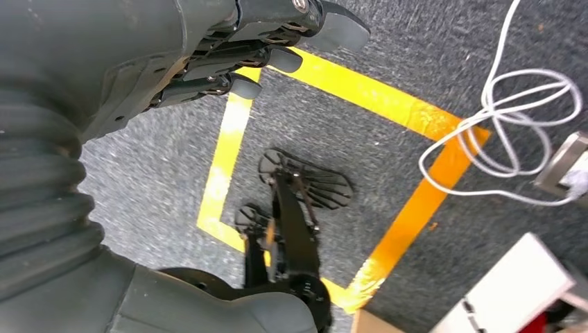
Prompt: Depth of the surface at (261, 224) from the viewer (metres)?
Response: Around 0.500 metres.

